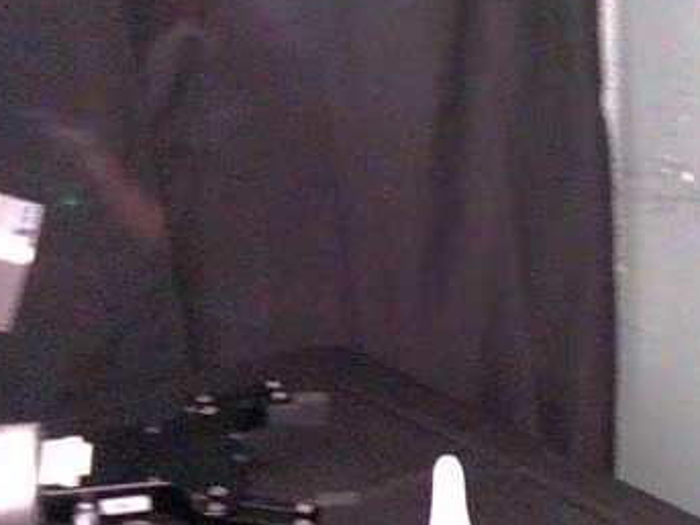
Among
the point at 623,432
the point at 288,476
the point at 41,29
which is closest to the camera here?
the point at 288,476

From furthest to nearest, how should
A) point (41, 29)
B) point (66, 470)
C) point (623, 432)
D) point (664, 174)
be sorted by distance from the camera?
point (623, 432)
point (664, 174)
point (41, 29)
point (66, 470)

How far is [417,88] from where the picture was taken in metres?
0.886

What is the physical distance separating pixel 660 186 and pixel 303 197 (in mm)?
393

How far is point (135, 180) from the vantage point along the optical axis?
833 millimetres

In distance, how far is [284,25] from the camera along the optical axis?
0.844 m

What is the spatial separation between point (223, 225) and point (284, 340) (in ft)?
0.498

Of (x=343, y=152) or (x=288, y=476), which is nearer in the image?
(x=288, y=476)

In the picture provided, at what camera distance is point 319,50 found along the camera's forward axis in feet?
2.818

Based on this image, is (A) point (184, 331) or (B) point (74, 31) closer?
(B) point (74, 31)

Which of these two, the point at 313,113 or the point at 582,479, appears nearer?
the point at 582,479

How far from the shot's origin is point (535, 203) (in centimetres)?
91.2

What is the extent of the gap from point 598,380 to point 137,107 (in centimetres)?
59.3

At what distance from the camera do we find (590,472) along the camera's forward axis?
593 millimetres

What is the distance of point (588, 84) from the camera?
0.876m

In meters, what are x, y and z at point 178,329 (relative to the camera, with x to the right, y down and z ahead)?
(-0.185, 0.074, 0.885)

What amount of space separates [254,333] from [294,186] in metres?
0.173

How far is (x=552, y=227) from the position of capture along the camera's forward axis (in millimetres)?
915

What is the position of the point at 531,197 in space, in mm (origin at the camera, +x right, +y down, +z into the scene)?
(208, -74, 911)

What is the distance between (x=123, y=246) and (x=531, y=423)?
51.9 centimetres

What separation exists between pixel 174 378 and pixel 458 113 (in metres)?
0.428

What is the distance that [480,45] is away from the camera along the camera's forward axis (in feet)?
2.878

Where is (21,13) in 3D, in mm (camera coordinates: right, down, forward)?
(-297, -226, 757)
